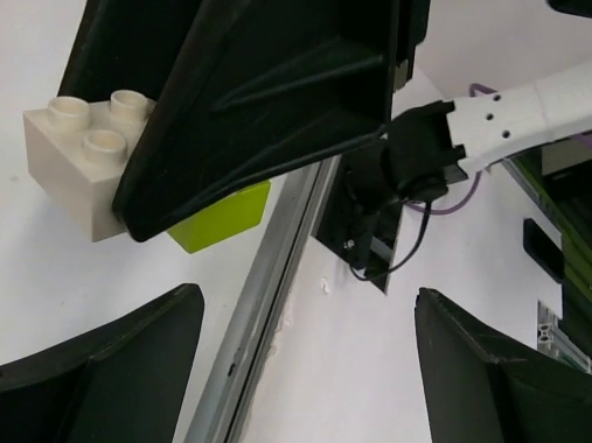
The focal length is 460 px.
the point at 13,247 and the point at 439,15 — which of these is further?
the point at 439,15

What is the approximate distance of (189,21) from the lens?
143 mm

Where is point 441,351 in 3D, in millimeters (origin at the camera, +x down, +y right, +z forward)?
(32, 36, 110)

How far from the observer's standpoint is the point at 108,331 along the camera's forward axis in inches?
4.12

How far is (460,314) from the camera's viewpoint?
0.113 metres

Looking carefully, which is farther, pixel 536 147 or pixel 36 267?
pixel 536 147

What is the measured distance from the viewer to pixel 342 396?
44.9 centimetres

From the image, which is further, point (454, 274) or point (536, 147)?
point (454, 274)

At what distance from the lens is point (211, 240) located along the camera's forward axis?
0.154 m

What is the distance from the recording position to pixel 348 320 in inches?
19.09

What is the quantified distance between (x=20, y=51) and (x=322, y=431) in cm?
40.6

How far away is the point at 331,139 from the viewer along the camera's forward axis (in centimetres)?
13.5

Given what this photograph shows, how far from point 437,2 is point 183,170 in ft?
2.105

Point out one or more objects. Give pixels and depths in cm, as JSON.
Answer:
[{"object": "pale brick", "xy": [71, 161], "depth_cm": 10.8}]

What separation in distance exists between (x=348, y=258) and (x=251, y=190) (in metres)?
0.363

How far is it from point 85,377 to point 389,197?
447 millimetres

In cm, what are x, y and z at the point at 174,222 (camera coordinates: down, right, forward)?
(0.0, -3.1, 11.8)

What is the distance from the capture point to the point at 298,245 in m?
0.473
